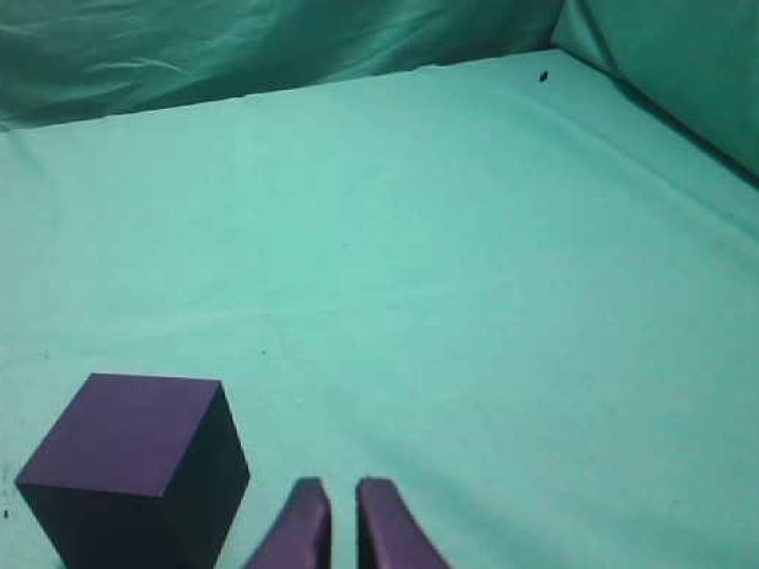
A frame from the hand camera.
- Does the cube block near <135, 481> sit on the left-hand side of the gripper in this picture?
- yes
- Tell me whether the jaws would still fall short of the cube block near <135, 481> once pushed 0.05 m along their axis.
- yes
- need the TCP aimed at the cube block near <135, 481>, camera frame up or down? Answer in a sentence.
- Move the hand down.
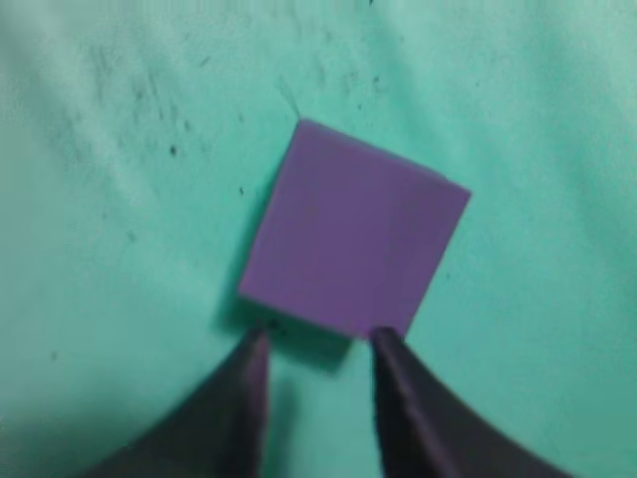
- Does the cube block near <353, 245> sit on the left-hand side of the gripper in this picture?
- no
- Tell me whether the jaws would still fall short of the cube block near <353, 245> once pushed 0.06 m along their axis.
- no
